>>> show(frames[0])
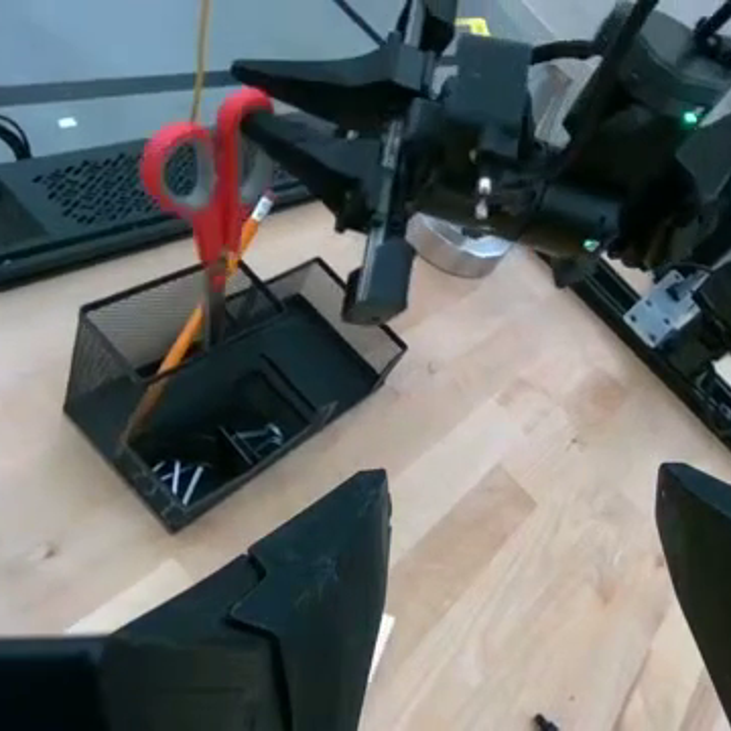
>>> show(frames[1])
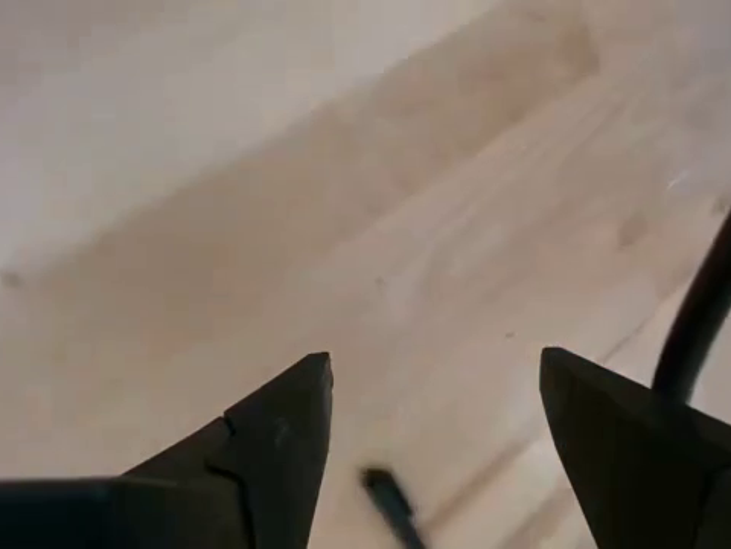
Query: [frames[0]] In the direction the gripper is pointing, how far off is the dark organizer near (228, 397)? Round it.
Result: 31 cm
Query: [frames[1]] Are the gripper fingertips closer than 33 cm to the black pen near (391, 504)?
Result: yes
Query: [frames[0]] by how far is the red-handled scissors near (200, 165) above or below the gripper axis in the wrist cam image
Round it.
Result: up 4 cm
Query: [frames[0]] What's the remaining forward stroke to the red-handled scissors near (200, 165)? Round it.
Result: 23 cm
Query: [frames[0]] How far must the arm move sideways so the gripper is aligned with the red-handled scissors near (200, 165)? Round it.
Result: left 13 cm
